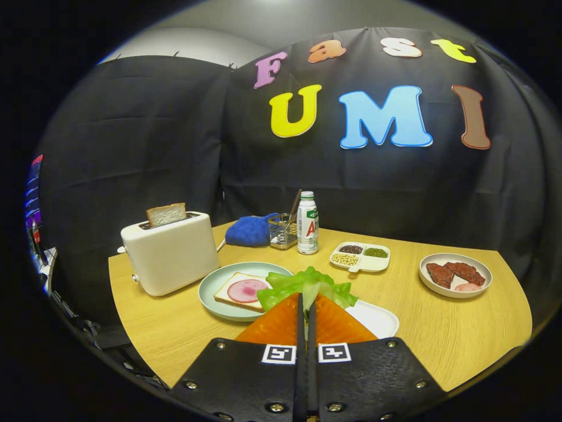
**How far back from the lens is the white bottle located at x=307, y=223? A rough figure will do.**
0.53 m

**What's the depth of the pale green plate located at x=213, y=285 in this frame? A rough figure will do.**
0.38 m

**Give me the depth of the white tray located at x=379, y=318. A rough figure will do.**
0.24 m

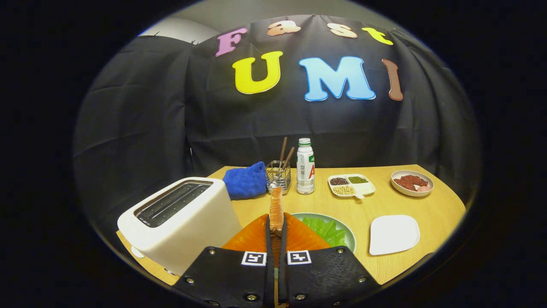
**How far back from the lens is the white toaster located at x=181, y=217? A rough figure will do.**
0.12 m

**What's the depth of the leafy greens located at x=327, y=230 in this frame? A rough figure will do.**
0.25 m

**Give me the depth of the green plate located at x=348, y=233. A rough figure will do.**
0.21 m

